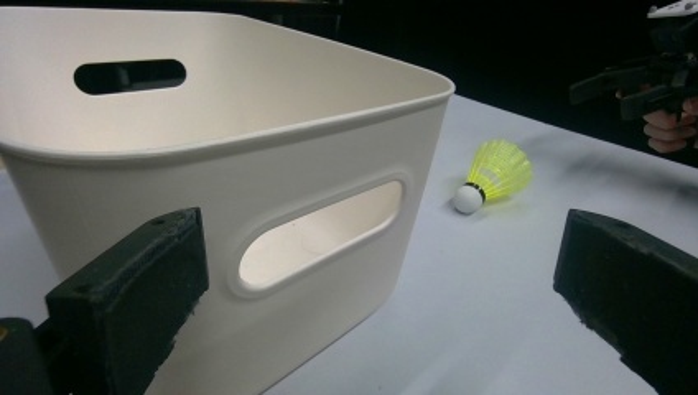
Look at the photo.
camera-to-bin distance (inches): 14
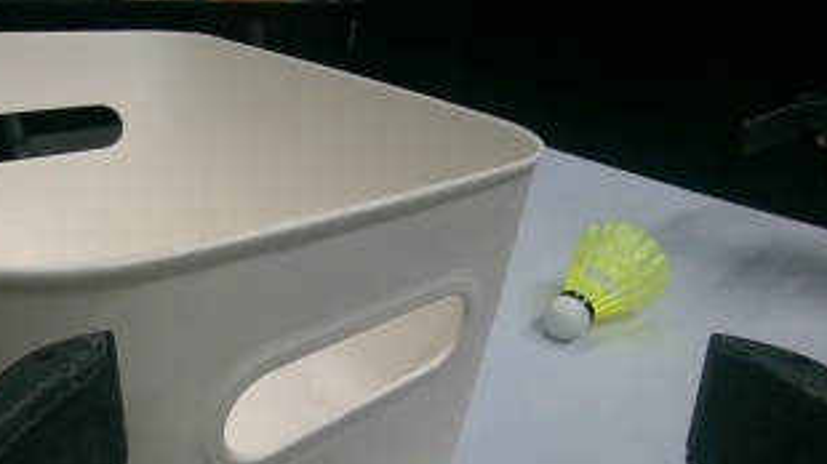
camera-to-bin distance (inches): 14
